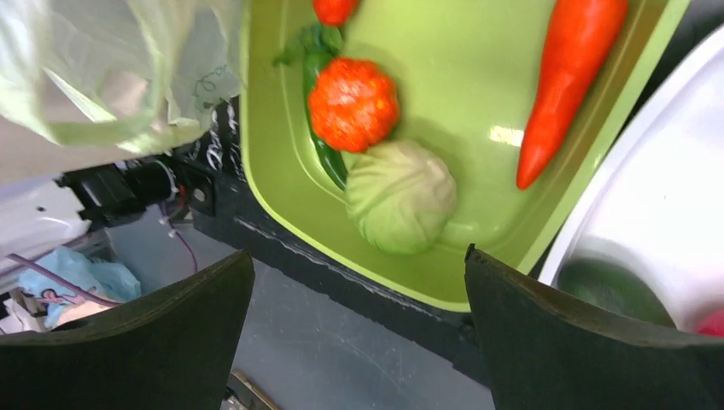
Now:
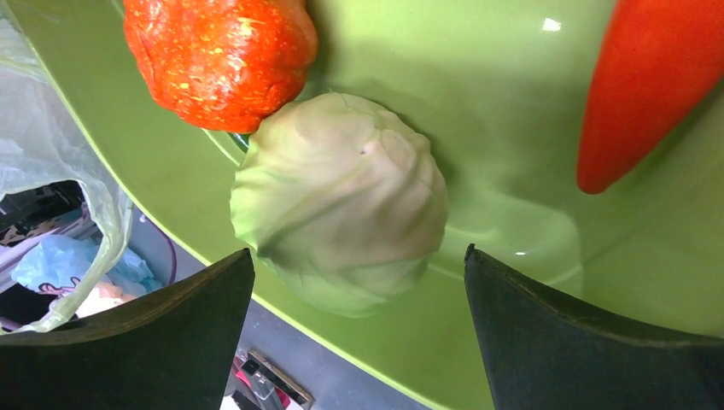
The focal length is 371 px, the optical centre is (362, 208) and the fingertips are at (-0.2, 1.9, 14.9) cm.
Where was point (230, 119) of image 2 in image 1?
[357, 144]
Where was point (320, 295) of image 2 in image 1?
[396, 231]
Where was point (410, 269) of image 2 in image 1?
[441, 221]
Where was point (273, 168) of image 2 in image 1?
[384, 166]
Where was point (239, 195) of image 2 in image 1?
[363, 180]
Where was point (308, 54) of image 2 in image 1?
[397, 119]
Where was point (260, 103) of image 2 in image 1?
[373, 139]
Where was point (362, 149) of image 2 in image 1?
[426, 162]
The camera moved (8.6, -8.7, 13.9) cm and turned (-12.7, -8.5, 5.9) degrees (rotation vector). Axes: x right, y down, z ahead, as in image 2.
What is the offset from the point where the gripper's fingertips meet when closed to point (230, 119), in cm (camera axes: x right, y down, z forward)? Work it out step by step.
In image 1: (357, 144)
Lens distortion: small
With the camera's turn undone = (357, 144) rotated by (12.7, 8.5, -5.9) degrees = (402, 51)
Parallax in x = 402 - 230 = 172 px
Pixels from centre = 402 - 362 = 40 px
Depth = (focal length * move right - pixels from centre * move ahead) / parallax = (371 * 8.6 - 40 * 13.9) / 172 = (3190.6 - 556) / 172 = 2634.6 / 172 = 15.3 cm
Right of the camera = (x - centre x) * depth / focal length = (230 - 362) * 15.3 / 371 = -5.4 cm
Down from the camera = (y - centre y) * depth / focal length = (119 - 208) * 15.3 / 371 = -3.7 cm
From the fingertips = (right, down, depth) - fingertips = (-5.4, -3.7, 15.3) - (-0.2, 1.9, 14.9) = (-5.2, -5.6, 0.4) cm
Would the fingertips close on that exact spot? no
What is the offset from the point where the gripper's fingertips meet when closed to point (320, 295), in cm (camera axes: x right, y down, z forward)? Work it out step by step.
In image 1: (396, 231)
Lens distortion: small
With the camera's turn undone = (396, 231) rotated by (12.7, 8.5, -5.9) degrees = (452, 141)
Parallax in y = 141 - 295 = -154 px
Pixels from centre = 141 - 208 = -67 px
Depth = (focal length * move down - pixels from centre * move ahead) / parallax = (371 * (-8.7) - (-67) * 13.9) / (-154) = (-3227.7 - (-931.3)) / (-154) = -2296.4 / (-154) = 14.9 cm
Right of the camera = (x - centre x) * depth / focal length = (320 - 362) * 14.9 / 371 = -1.7 cm
Down from the camera = (y - centre y) * depth / focal length = (295 - 208) * 14.9 / 371 = 3.5 cm
From the fingertips = (right, down, depth) - fingertips = (-1.7, 3.5, 14.9) - (-0.2, 1.9, 14.9) = (-1.5, 1.6, 0.0) cm
Would the fingertips close on that exact spot? maybe
